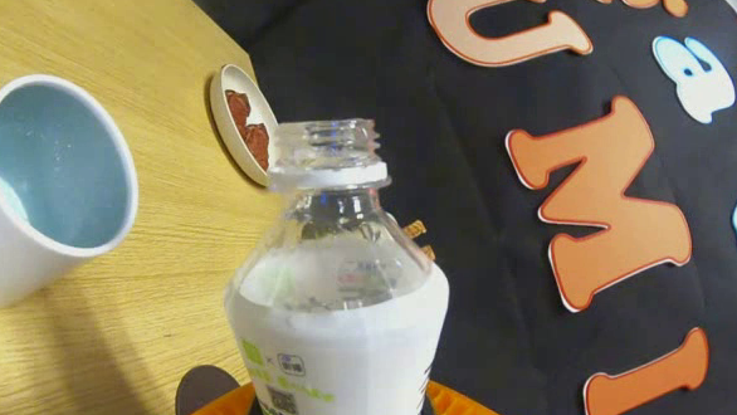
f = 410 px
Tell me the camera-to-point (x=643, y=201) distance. 58.5 cm
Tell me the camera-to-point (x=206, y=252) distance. 36.0 cm
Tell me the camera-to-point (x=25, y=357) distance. 15.2 cm
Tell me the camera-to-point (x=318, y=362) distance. 8.5 cm
